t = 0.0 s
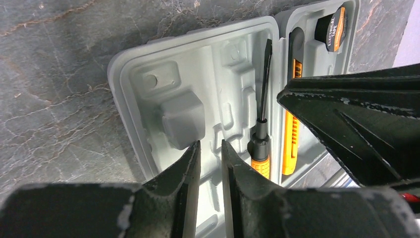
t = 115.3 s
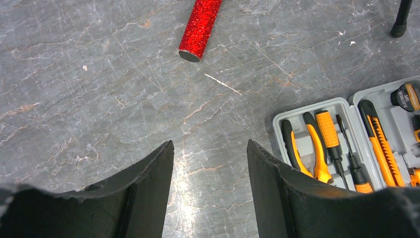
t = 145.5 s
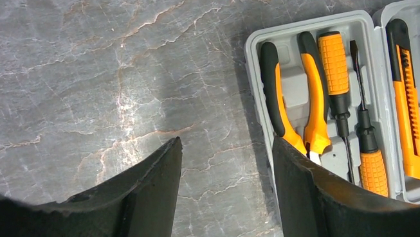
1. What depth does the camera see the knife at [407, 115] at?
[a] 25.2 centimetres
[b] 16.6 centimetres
[a]
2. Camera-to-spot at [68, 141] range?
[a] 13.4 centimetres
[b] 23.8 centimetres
[b]
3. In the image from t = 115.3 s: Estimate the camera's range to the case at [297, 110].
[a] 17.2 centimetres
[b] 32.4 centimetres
[b]
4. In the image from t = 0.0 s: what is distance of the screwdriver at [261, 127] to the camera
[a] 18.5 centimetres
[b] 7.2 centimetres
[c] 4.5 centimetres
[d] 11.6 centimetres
[a]
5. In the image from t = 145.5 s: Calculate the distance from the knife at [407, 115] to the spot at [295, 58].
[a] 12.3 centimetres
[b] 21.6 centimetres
[a]
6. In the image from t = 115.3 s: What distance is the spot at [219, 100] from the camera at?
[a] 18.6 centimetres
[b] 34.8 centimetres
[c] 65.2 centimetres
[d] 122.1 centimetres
[b]
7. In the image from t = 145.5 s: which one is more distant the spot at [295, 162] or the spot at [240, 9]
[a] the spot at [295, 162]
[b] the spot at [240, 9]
[b]
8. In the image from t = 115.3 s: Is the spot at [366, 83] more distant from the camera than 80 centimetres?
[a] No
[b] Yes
[a]
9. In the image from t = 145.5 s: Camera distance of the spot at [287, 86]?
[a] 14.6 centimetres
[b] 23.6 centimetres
[b]
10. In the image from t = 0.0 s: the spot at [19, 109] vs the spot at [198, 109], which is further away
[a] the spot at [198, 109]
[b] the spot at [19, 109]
[a]
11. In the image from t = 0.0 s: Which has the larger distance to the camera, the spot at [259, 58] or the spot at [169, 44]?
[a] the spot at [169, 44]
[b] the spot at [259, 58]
[b]
